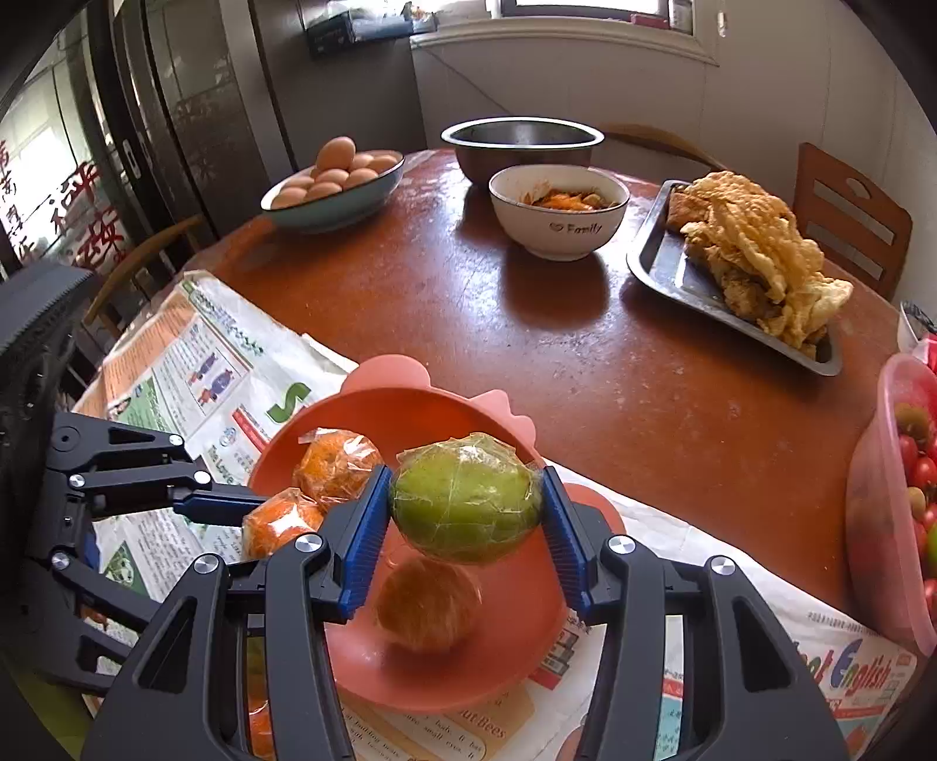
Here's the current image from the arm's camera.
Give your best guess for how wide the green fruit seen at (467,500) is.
Maybe 1.8 in.
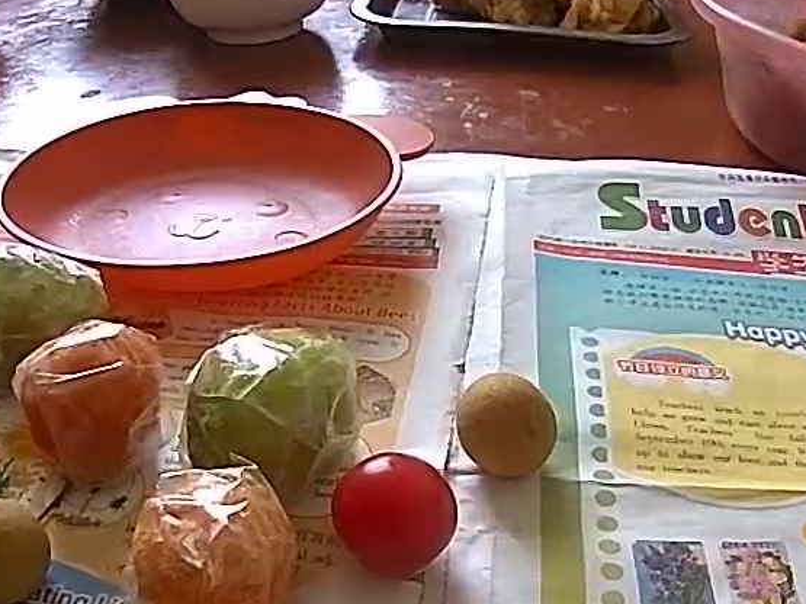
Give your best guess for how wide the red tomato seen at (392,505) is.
Maybe 1.1 in.
